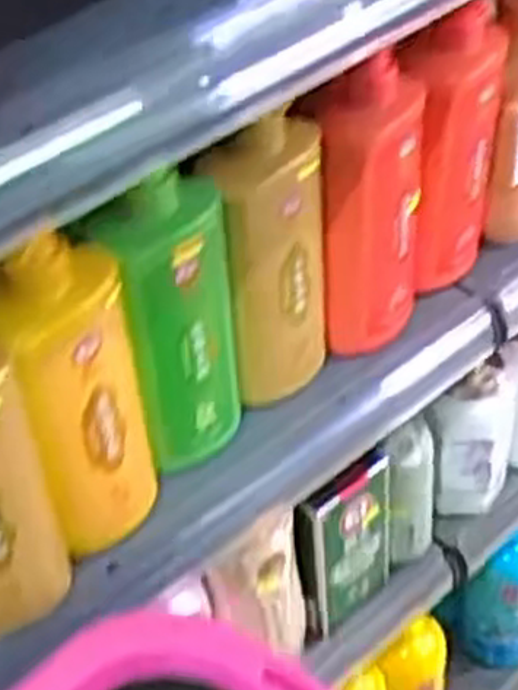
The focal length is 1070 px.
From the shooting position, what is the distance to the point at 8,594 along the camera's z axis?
0.63 meters

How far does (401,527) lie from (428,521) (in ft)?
0.10

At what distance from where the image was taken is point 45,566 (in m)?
0.65

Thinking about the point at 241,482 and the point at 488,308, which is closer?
the point at 241,482

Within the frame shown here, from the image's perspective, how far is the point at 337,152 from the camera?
706 mm

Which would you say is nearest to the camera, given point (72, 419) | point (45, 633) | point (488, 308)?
point (72, 419)

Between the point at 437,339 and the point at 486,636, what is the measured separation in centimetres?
56.2

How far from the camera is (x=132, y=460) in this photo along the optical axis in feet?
2.19

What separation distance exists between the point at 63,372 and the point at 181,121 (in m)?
0.17

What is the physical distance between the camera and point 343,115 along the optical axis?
0.68 meters

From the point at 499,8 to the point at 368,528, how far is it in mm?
447

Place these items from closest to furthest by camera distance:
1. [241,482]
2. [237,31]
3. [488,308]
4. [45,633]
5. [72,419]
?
[237,31]
[72,419]
[45,633]
[241,482]
[488,308]

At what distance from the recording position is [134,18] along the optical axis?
55.2 centimetres

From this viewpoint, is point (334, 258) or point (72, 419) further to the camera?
point (334, 258)

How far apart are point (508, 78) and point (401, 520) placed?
1.438ft

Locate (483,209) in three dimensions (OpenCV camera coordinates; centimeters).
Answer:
(17.3, -10.5, 83.7)

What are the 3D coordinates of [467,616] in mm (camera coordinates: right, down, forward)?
(232, 303, 1231)

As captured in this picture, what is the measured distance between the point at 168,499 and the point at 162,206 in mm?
206

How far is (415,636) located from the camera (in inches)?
43.96

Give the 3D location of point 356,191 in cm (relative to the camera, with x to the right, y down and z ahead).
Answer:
(6.7, -10.5, 73.5)

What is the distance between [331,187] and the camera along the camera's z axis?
2.377 ft

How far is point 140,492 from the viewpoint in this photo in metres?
0.69

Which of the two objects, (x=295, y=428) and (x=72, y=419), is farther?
(x=295, y=428)
